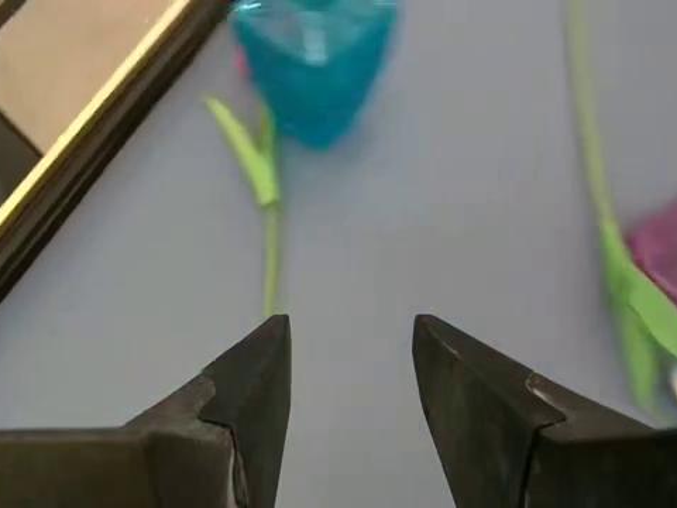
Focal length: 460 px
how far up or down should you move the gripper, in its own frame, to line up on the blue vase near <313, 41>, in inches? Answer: up by 3.1 inches
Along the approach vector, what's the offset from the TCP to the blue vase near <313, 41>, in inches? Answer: 5.9 inches
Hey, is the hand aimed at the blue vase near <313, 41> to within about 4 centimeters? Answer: no
